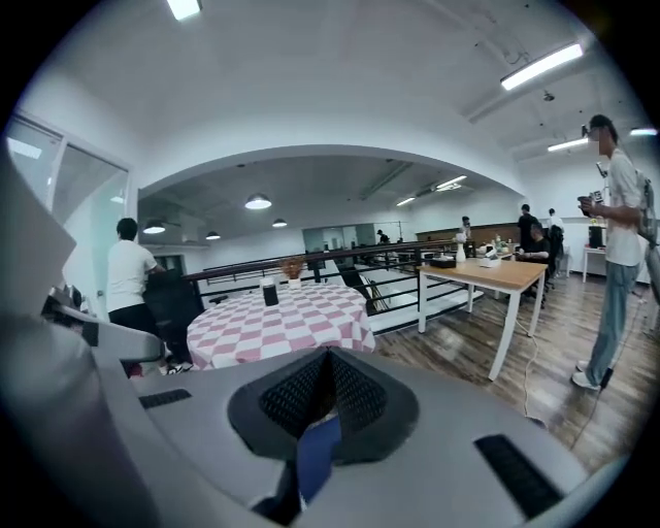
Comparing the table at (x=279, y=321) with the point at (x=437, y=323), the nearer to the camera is the table at (x=279, y=321).
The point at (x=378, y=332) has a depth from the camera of one thousand six hundred fifty-five millimetres.
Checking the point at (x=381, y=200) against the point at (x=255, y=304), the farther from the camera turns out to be the point at (x=381, y=200).
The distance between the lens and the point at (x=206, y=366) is four hundred thirty-three millimetres.
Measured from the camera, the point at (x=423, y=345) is one thousand three hundred eight millimetres away.
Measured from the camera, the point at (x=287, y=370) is seventy-one millimetres away.
